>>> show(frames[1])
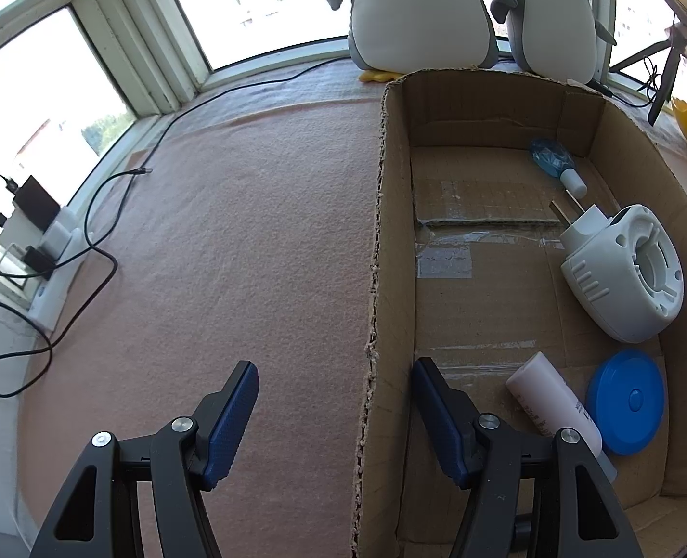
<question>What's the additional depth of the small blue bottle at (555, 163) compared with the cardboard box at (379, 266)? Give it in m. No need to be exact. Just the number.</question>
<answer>0.06</answer>
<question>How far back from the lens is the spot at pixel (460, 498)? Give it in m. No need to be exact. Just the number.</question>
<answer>0.09</answer>
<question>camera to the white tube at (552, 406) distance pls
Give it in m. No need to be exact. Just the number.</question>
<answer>0.08</answer>
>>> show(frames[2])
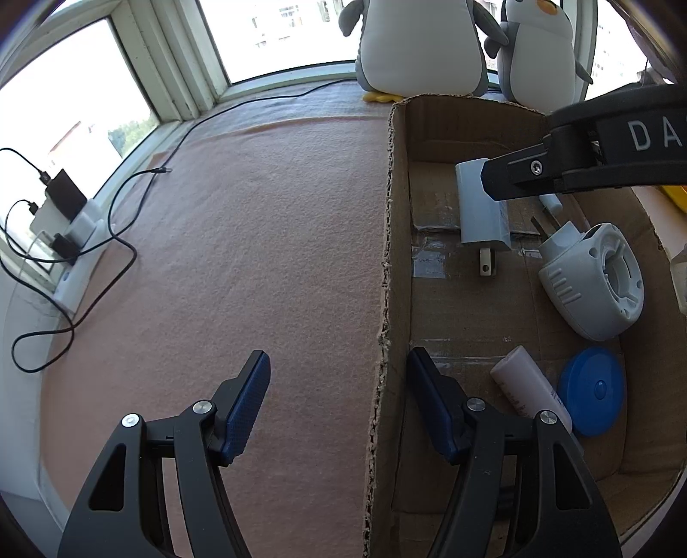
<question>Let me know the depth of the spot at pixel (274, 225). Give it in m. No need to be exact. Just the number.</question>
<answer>0.19</answer>
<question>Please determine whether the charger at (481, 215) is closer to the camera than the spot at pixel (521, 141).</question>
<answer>Yes.</answer>
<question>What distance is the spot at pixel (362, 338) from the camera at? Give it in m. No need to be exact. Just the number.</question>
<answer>0.14</answer>
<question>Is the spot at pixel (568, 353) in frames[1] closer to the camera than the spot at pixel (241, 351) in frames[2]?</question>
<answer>Yes.</answer>
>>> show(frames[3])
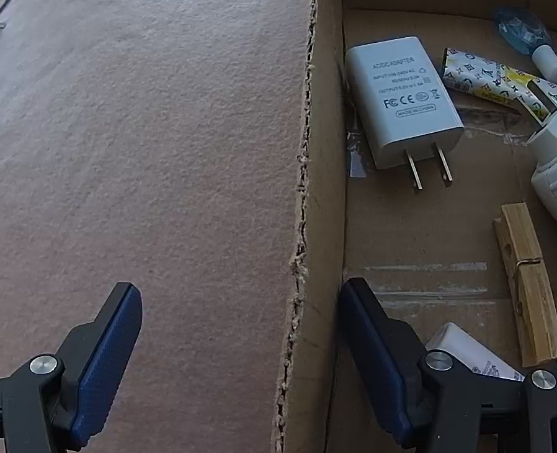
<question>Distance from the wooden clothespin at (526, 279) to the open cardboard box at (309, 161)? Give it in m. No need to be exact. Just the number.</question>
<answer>0.09</answer>
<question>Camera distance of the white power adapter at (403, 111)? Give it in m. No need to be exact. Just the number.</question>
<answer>0.13</answer>
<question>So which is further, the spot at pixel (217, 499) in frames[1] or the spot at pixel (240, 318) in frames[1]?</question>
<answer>spot at pixel (240, 318) in frames[1]</answer>
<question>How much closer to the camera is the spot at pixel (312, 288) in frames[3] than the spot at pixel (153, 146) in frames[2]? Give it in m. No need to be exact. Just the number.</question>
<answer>0.25</answer>
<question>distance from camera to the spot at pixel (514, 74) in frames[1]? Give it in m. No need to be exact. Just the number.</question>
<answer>0.14</answer>
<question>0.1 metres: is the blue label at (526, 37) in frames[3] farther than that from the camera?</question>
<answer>Yes.</answer>
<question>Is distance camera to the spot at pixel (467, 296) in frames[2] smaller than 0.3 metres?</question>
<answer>Yes.</answer>
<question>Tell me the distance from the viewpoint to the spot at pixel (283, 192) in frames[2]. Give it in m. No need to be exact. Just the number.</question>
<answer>0.21</answer>
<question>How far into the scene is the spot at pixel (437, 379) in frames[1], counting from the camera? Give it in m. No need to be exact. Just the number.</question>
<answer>0.10</answer>
